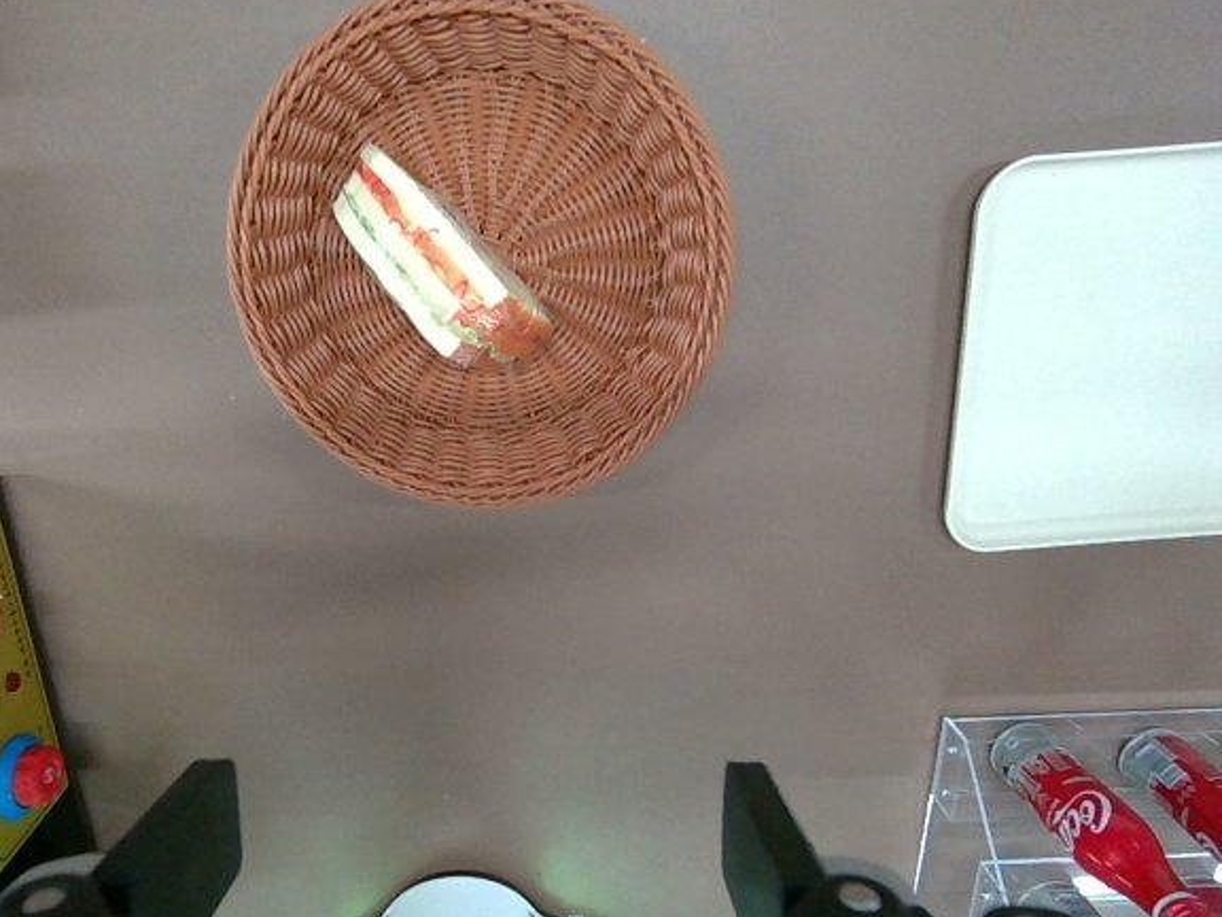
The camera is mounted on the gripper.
> What's the minimum gripper opening that fits around the sandwich?
1. 12.6 cm
2. 8.3 cm
3. 5.4 cm
3. 5.4 cm
> Find the distance between the sandwich and the camera.
1. 10.4 cm
2. 43.1 cm
3. 87.9 cm
4. 21.1 cm
2. 43.1 cm
> How far is the reddish-brown wicker basket at pixel (291, 372) located from the sandwich at pixel (440, 264)?
1. 20.1 cm
2. 13.4 cm
2. 13.4 cm
> How far away does the cream tray sit from the point where this was shot?
1. 29.8 cm
2. 102.8 cm
3. 16.1 cm
4. 55.4 cm
4. 55.4 cm
